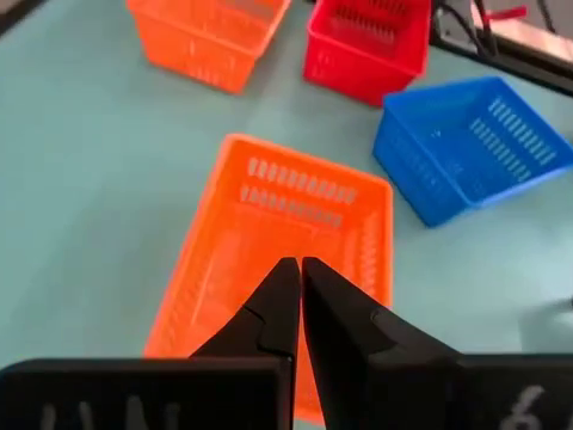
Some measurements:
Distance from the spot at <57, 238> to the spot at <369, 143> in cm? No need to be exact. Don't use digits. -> twenty-six centimetres
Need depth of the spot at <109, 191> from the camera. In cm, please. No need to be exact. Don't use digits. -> twenty-six centimetres
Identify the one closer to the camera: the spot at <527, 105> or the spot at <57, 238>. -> the spot at <57, 238>
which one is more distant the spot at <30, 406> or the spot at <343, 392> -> the spot at <343, 392>
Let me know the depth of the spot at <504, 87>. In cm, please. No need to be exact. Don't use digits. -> thirty-six centimetres
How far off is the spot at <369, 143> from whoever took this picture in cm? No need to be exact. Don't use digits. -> thirty-five centimetres
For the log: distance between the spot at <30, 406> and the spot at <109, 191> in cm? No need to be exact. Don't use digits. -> twenty-five centimetres
